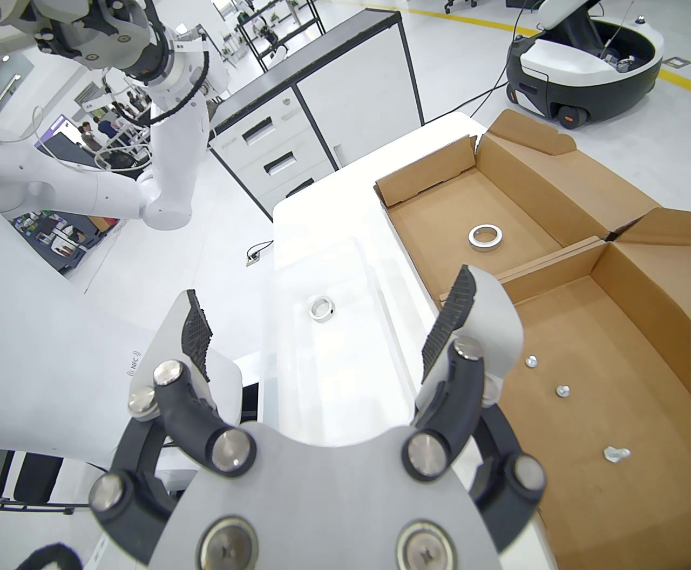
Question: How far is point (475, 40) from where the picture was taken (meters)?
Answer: 2.378 metres

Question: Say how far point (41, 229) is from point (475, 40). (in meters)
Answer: 5.706 metres

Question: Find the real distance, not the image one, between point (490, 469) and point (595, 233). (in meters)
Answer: 0.404 metres

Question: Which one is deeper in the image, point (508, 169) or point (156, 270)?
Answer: point (156, 270)

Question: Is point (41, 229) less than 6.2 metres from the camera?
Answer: yes

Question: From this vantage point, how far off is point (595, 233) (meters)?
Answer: 0.310 metres

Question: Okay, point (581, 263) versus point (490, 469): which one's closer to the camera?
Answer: point (490, 469)

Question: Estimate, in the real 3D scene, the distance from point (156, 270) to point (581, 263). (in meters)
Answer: 3.063 metres

